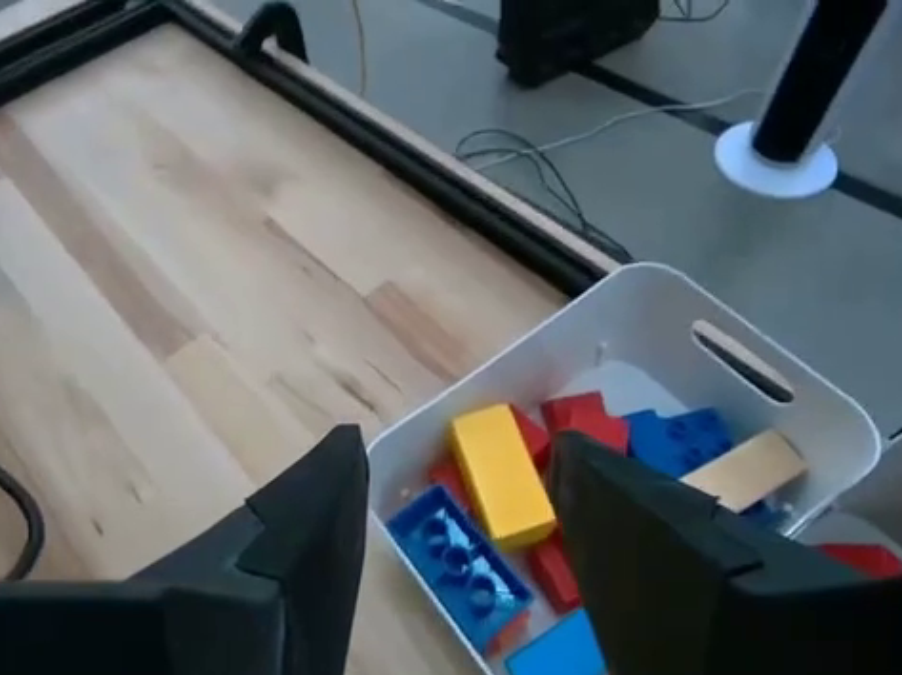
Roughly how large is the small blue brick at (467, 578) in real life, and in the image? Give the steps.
Physical size ≈ 6.3 cm
Edges: (407, 507), (505, 622)
Size in the image = √((505 - 407)² + (622 - 507)²) = 151 px
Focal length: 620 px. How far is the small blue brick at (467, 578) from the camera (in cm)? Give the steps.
Depth = focal length · physical size / size in the image = 620 · 6.3 / 151 = 25.9 cm
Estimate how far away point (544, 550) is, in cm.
28.5
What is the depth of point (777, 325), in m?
1.378
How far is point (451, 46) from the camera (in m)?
2.077
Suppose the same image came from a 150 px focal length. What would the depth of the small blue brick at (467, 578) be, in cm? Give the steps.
Depth = focal length · physical size / size in the image = 150 · 6.3 / 151 = 6.3 cm
